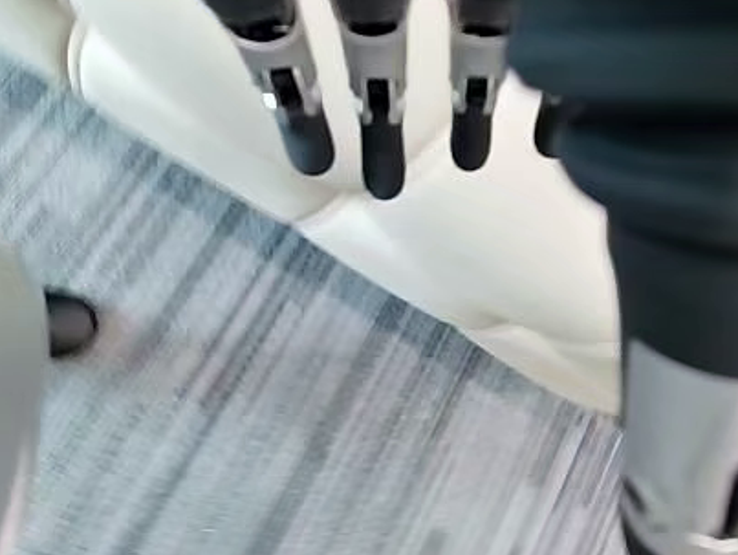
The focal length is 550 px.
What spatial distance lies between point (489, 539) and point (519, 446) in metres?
0.134

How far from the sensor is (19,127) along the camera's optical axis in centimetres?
59.3

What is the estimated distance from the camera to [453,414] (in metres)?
0.744

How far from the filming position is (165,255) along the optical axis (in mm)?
631

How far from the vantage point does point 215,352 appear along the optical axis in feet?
2.111

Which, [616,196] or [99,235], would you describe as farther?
[99,235]

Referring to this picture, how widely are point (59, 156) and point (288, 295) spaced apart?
10.45 inches

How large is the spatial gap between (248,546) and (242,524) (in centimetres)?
2.6

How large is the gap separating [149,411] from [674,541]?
615 millimetres

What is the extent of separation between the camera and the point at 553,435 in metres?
0.800

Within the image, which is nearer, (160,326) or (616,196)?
(616,196)

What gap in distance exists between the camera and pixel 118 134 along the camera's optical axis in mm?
619

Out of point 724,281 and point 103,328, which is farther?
point 103,328

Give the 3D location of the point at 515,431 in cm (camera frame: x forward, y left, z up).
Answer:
(77.6, -21.2, -22.1)

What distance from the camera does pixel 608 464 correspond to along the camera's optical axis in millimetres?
835

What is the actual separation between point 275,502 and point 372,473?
4.76 inches

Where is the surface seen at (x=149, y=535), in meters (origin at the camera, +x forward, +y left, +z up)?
(0.608, 0.225, -0.268)

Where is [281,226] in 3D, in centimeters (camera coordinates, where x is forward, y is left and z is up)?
(67.1, 10.1, 6.1)

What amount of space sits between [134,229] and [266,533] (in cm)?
36.8

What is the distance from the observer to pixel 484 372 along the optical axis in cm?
76.0

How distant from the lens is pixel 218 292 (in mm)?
648
